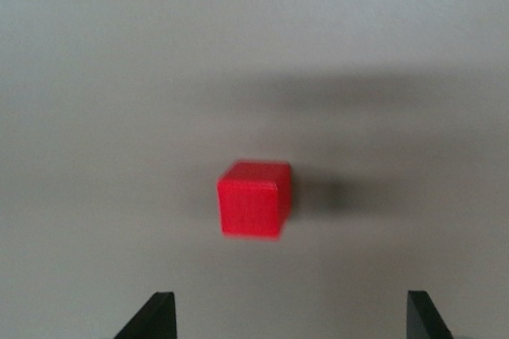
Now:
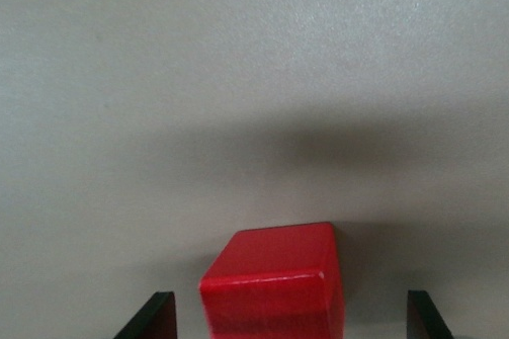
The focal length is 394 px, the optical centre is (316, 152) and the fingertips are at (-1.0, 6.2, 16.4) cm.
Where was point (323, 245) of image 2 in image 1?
[282, 175]
